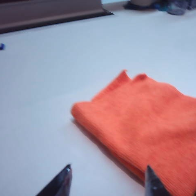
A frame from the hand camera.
Could you tell me how far to the left or right the cloth near (155, 127) is from the fingers?
Answer: Just about 4.6 cm right.
Given the gripper's current pointing direction, how far ahead of the fingertips is the cloth near (155, 127)?
Answer: The cloth near (155, 127) is 12.5 cm ahead.
